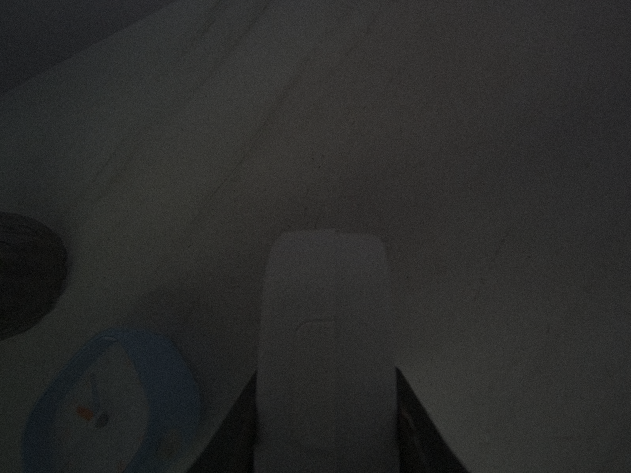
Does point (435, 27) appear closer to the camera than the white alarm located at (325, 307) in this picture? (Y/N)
N

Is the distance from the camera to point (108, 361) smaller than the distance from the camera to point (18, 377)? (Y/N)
Y

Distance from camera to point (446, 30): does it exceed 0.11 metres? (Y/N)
Y

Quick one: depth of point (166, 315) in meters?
approximately 0.222 metres

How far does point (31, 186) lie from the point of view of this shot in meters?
approximately 0.298 metres

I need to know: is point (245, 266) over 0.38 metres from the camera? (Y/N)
N

